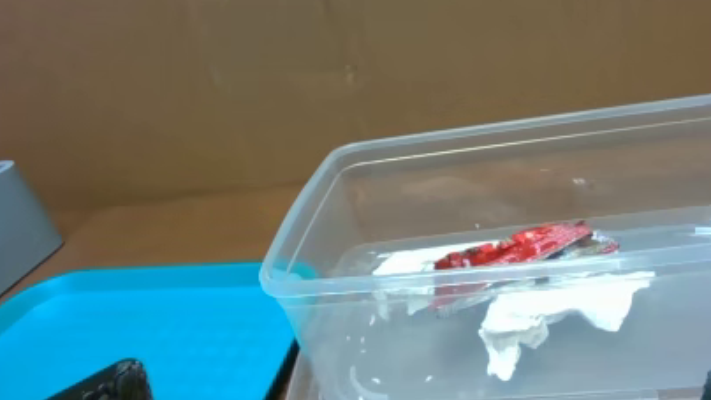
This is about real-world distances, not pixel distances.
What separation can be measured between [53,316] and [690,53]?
63.9 cm

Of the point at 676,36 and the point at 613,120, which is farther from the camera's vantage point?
the point at 676,36

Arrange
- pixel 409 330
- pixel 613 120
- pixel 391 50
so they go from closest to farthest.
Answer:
pixel 409 330 < pixel 613 120 < pixel 391 50

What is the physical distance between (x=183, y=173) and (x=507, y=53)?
1.332 ft

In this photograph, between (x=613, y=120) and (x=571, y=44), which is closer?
(x=613, y=120)

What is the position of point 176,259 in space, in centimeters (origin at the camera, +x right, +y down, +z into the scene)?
(-17.2, 5.8, 58.3)

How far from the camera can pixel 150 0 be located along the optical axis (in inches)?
24.14

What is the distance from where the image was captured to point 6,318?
535 mm

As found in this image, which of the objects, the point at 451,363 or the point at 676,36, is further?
the point at 676,36

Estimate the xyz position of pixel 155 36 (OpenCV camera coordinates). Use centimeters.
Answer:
(-21.1, -17.5, 63.1)

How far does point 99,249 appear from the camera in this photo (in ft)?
2.134

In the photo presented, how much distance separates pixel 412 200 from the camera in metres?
0.454

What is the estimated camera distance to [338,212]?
0.429 m

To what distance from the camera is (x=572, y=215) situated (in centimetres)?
44.2

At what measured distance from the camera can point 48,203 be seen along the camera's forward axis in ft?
2.568

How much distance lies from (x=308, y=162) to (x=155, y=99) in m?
0.185

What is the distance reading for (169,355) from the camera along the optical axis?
1.442 feet

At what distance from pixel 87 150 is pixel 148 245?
181 mm

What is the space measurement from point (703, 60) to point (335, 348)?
46.3cm

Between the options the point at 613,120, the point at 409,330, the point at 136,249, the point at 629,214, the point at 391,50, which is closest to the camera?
the point at 409,330

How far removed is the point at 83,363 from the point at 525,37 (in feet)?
1.559

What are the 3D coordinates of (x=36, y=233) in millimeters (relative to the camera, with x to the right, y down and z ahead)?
(-337, 35, 651)

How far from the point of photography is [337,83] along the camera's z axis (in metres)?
0.614
